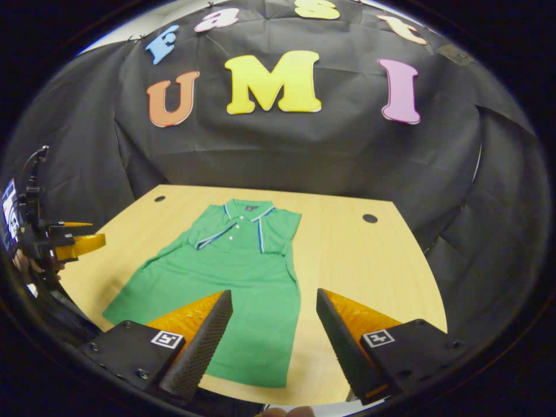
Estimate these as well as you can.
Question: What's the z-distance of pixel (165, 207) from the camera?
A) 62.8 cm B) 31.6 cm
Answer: A) 62.8 cm

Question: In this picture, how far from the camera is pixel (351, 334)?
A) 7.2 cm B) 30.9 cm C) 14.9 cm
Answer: A) 7.2 cm

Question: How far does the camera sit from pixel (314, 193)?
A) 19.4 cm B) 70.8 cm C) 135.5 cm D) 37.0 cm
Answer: B) 70.8 cm

